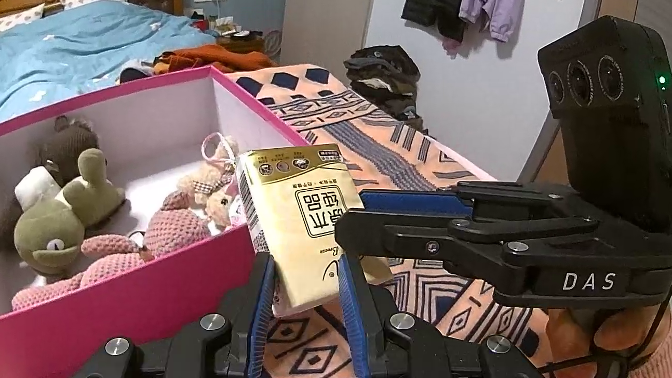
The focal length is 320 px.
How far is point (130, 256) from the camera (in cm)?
20.7
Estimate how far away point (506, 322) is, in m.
0.25
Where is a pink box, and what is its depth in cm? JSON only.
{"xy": [151, 124], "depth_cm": 33.7}
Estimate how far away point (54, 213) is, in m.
0.20
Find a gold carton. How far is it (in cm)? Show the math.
Location: (295, 192)
Edges: (286, 147), (329, 300)
Size in pixels = √((329 - 286)² + (300 - 147)²) = 159 px
True size ≈ 7.0 cm
Distance from the camera = focal length × true size / size in pixels = 320 × 7.0 / 159 = 14.1 cm
